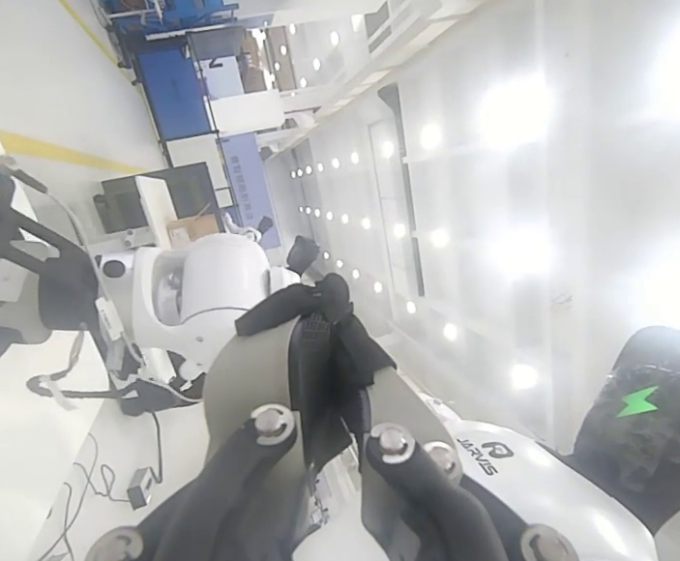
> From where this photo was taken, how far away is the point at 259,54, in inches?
264.8 in.
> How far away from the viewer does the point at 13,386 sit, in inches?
21.6 in.
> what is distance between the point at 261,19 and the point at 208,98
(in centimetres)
122.9 cm.
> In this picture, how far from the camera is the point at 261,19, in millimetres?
5880 mm.
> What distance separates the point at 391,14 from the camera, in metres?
6.106 m.
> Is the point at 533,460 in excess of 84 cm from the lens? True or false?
False.
